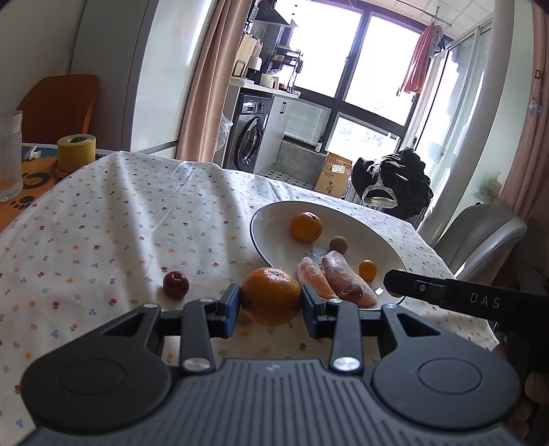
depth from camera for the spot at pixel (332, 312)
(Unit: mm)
Roughly 100 millimetres from the viewpoint.
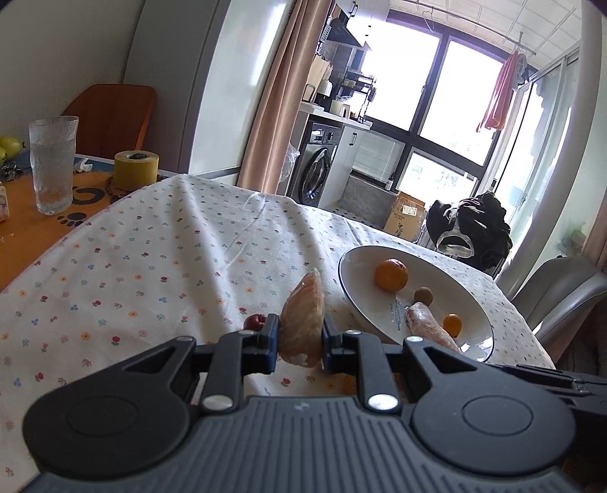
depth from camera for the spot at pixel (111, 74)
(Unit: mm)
Roughly 811 millimetres from the viewpoint.
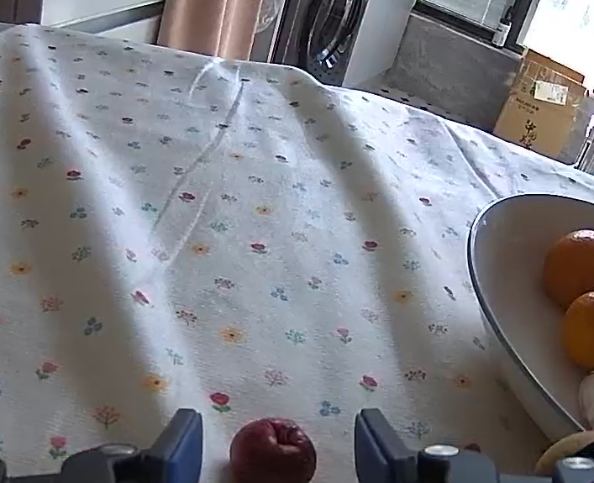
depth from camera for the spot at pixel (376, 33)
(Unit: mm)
Roughly 2283 millimetres from the viewpoint.
